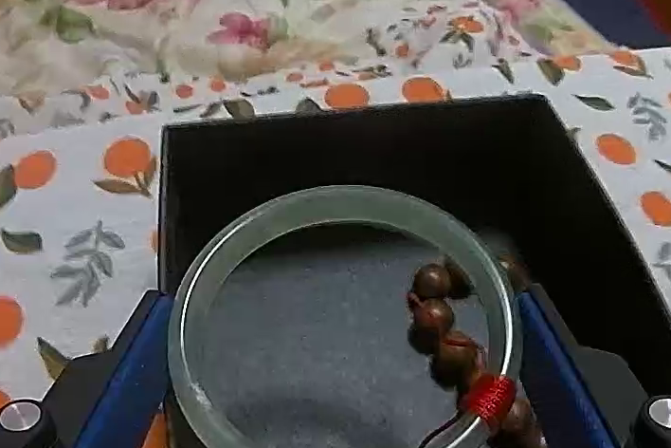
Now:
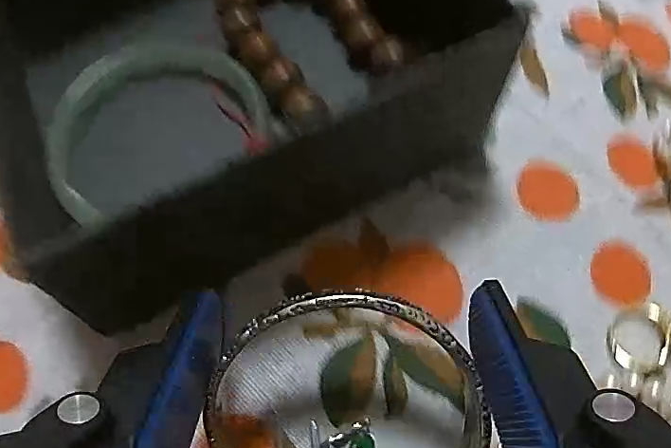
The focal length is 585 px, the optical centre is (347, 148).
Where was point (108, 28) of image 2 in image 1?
[293, 259]
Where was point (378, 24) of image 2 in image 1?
hidden
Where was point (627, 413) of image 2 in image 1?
on the gripper
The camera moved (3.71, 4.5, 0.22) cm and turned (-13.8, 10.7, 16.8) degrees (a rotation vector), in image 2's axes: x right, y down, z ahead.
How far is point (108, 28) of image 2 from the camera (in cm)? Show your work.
In image 1: (293, 259)
Lens distortion: too large to triangulate
Estimated depth: about 20.3 cm
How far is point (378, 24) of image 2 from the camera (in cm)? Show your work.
In image 1: hidden, so can't triangulate
Estimated depth: about 19.5 cm
